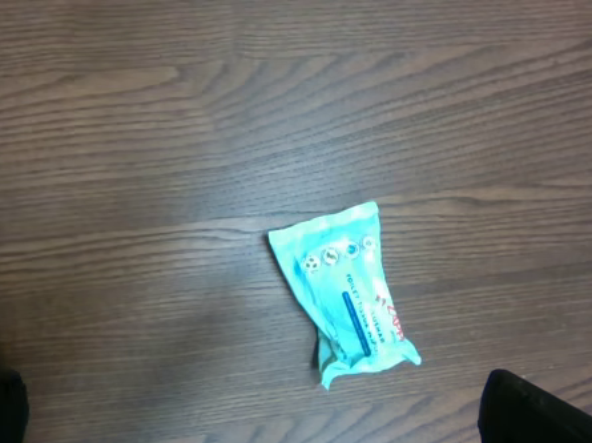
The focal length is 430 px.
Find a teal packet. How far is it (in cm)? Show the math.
Pixel: (326, 248)
Edges: (321, 217), (365, 371)
Size in the image = sqrt((365 - 321)^2 + (371 - 217)^2) = 160 px
Real size: about 12.0 cm
Distance = focal length * real size / size in the image = 430 * 12.0 / 160 = 32.2 cm
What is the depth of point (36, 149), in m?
0.320
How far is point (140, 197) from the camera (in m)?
0.328
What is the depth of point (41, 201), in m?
0.320
